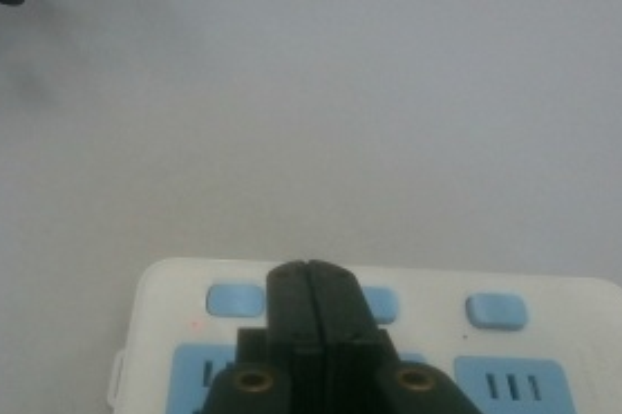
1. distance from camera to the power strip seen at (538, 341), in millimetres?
152 millimetres
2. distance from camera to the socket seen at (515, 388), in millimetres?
144 millimetres
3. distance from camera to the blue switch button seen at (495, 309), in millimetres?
155 millimetres
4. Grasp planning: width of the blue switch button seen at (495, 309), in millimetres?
12 millimetres
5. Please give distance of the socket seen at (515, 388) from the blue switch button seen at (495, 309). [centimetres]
2.5 centimetres
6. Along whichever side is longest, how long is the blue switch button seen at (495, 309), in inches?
0.8 inches
